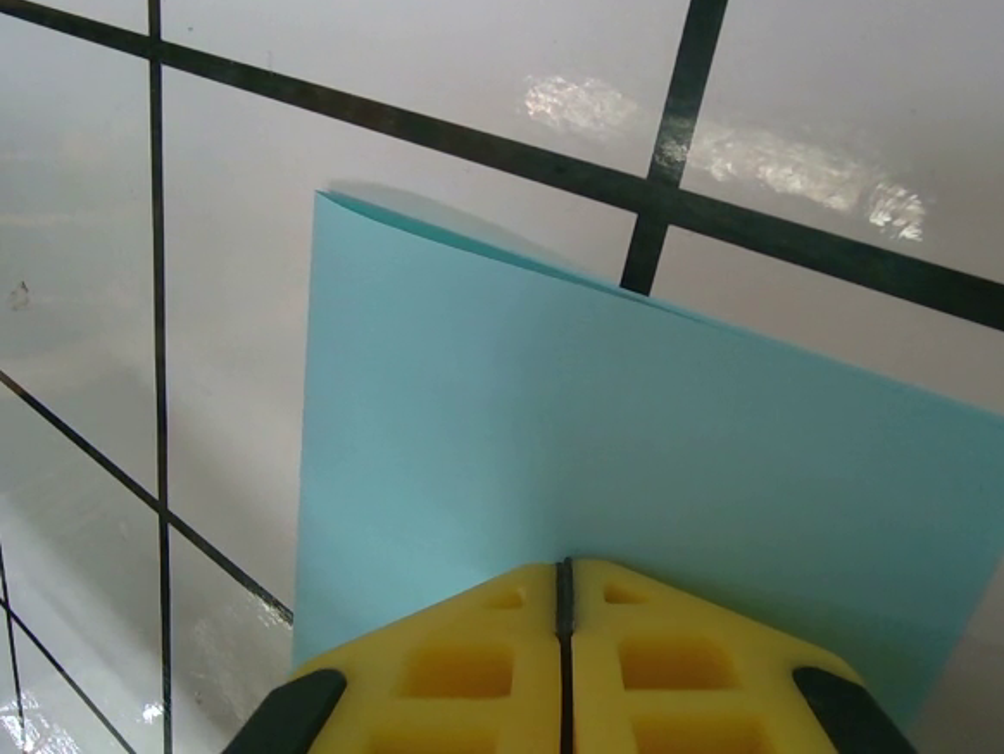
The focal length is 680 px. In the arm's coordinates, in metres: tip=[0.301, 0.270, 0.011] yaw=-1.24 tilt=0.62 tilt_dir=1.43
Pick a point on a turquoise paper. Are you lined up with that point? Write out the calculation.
Turquoise paper: at (511, 409)
Going straight down, the gripper lands at: (573, 592)
Gap right in the picture ≈ -0.008 m
Gap up in the picture ≈ 0.025 m
Picture right, in the arm's axes = (cos(yaw), sin(yaw)) = (cos(-1.24), sin(-1.24)) = (0.325, -0.946)
Picture up, in the arm's axes = (-sin(yaw), cos(yaw)) = (0.946, 0.325)
Move = gap right × picture right + gap up × picture up = -0.008 × (0.325, -0.946) + 0.025 × (0.946, 0.325) = (0.021, 0.016) m
New position = tip + move = (0.301, 0.270) + (0.021, 0.016) = (0.322, 0.286) m
Length of the move = √(0.021² + 0.016²) = 0.026 m
Lined up (within 0.02 m)? 0.026 ≥ 0.02, so no
